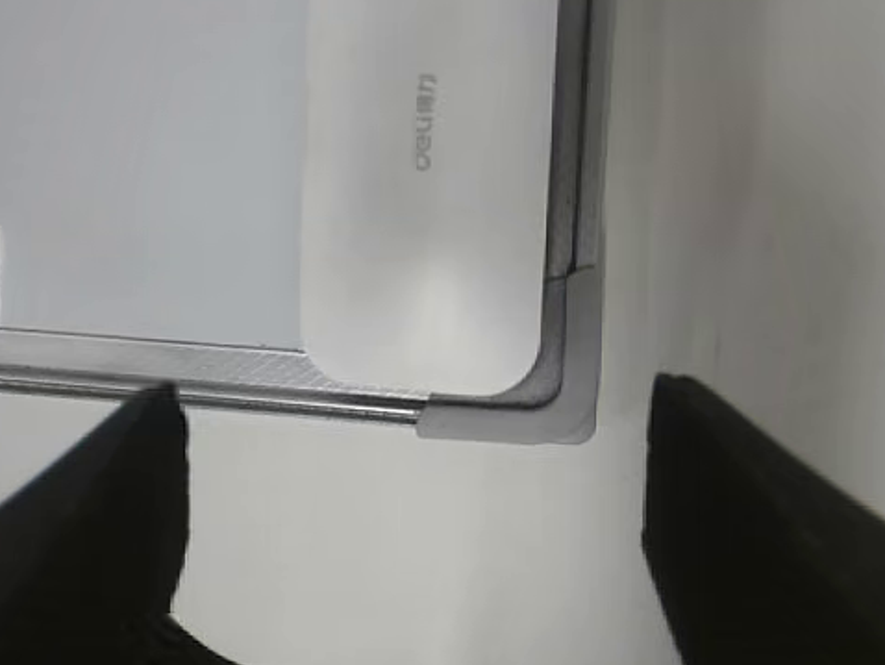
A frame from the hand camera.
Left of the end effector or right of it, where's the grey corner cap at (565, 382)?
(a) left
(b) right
(b) right
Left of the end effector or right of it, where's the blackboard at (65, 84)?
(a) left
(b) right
(a) left
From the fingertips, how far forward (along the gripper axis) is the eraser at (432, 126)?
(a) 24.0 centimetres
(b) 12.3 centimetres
(b) 12.3 centimetres
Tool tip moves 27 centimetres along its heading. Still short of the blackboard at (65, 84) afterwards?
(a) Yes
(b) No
(b) No
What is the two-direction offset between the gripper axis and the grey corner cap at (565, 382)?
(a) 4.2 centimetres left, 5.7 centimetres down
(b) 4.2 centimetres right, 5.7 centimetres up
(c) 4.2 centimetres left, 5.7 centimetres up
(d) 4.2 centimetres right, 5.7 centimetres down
(d) 4.2 centimetres right, 5.7 centimetres down
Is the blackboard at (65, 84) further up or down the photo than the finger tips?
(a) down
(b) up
(b) up
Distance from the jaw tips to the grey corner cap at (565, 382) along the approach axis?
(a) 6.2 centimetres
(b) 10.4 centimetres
(b) 10.4 centimetres
